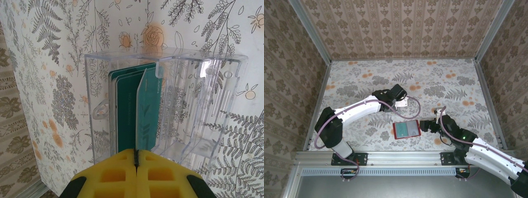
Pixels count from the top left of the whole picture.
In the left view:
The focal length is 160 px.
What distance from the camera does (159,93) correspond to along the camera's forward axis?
0.147 meters

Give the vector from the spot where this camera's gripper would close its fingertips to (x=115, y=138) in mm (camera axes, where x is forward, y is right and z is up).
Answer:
(29, -15, 5)

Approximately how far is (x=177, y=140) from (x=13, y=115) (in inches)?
19.82

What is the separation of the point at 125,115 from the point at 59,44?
0.227 metres

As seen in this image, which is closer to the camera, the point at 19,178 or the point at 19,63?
the point at 19,63

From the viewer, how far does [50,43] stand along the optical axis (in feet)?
0.948

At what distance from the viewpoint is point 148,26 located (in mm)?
182

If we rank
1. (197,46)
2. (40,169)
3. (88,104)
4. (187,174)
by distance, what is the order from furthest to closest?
(40,169) → (88,104) → (197,46) → (187,174)

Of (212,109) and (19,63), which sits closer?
(212,109)

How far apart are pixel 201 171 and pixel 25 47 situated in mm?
404

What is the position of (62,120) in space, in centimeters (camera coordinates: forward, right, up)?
(35.9, -15.9, -4.9)

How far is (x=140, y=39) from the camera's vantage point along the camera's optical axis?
194 mm

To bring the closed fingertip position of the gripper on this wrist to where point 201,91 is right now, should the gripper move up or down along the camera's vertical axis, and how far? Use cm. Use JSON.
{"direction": "up", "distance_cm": 4.2}

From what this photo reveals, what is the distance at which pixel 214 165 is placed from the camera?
19.5 centimetres

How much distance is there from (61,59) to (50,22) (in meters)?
0.062

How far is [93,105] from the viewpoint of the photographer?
0.924 ft

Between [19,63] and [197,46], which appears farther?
[19,63]

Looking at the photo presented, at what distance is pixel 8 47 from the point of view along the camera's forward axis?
15.10 inches

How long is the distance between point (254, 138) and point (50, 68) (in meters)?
0.342

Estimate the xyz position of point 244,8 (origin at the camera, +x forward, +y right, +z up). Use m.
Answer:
(0.133, 0.093, 0.076)

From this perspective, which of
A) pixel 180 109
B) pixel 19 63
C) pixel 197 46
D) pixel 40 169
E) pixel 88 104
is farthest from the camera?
pixel 40 169

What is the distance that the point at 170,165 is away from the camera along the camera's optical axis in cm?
7.1

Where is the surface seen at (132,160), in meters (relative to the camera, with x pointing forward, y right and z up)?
(0.077, 0.000, -0.029)

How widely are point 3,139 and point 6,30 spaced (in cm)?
32.0

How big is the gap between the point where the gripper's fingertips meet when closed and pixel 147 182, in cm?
3.4

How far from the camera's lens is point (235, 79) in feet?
0.503

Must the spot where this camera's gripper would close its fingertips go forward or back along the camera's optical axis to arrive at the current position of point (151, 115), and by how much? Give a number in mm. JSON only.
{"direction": "forward", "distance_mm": 54}
